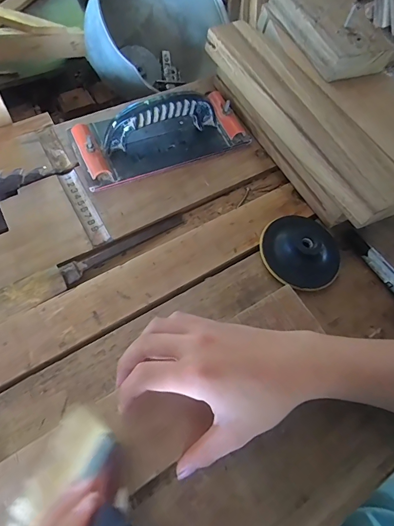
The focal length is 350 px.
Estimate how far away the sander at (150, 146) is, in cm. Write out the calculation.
Endpoints: (79, 157), (233, 110)
Real size ≈ 20.0 cm
Size in the image = √((233 − 79)² + (157 − 110)²) = 161 px
Depth = focal length × real size ÷ size in the image = 350 × 20.0 ÷ 161 = 43.5 cm
